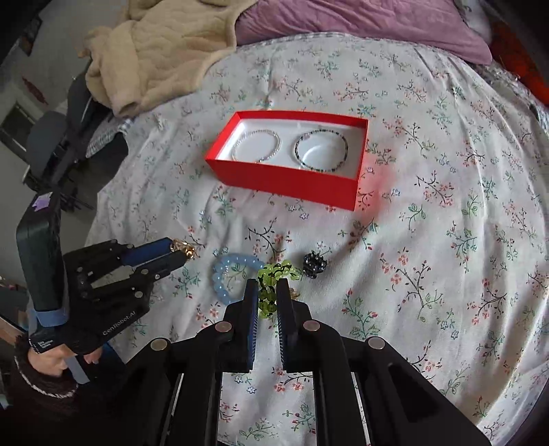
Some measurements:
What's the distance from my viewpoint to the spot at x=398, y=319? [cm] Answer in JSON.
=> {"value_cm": 16.0}
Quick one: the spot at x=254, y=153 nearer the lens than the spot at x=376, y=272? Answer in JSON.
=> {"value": false}
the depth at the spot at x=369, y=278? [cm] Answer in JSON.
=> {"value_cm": 18.5}
